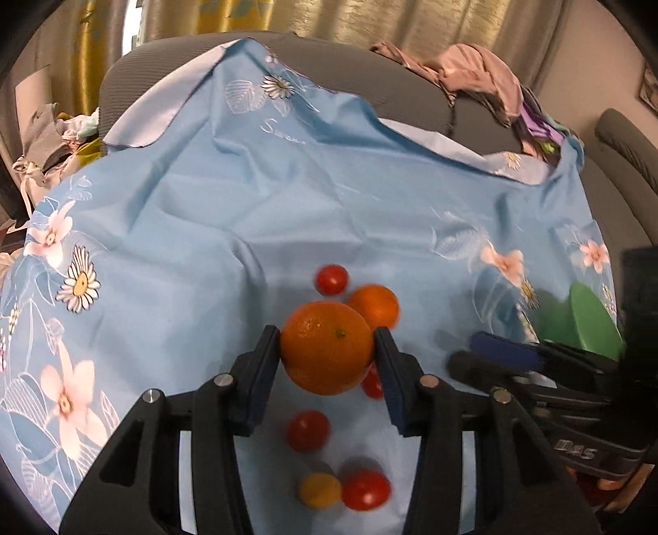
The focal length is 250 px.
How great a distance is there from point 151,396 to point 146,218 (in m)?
0.197

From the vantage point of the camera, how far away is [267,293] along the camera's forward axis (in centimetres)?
20.2

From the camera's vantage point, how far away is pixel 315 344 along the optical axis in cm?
9.9

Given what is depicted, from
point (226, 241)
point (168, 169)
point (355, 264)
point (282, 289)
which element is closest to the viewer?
point (226, 241)

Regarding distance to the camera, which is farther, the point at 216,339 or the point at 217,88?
the point at 217,88

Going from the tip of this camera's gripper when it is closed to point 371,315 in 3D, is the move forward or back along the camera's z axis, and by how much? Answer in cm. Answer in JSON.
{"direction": "forward", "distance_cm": 5.0}

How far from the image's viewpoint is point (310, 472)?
0.402 feet

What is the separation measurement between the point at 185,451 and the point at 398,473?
14.5cm

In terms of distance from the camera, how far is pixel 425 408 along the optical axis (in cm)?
6.7

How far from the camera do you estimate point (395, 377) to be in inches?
3.21

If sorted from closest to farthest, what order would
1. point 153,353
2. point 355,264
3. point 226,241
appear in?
1. point 153,353
2. point 226,241
3. point 355,264

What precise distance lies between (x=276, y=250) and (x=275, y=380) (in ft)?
0.340

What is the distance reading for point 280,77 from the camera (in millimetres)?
310

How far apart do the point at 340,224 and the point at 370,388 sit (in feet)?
0.473

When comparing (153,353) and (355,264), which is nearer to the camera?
(153,353)

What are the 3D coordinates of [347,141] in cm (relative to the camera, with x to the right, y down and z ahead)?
(3.2, -23.3, 41.9)

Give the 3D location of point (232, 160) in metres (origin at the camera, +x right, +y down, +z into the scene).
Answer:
(-0.130, -0.145, 0.297)

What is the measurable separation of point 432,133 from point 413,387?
53.0 cm

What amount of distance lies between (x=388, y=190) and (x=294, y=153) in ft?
0.479

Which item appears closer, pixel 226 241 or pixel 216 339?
pixel 216 339

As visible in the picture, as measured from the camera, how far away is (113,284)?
0.506 feet

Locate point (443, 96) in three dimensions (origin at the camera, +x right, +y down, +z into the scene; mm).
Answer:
(257, -391, 432)

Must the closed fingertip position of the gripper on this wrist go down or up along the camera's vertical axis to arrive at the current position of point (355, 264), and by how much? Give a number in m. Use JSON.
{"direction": "up", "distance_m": 0.039}

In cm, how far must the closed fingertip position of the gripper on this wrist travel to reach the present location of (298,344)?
3.2

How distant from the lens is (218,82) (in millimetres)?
290

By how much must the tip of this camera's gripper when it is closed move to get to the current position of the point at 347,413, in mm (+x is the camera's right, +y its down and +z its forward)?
(13, 66, 26)

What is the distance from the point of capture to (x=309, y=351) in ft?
0.323
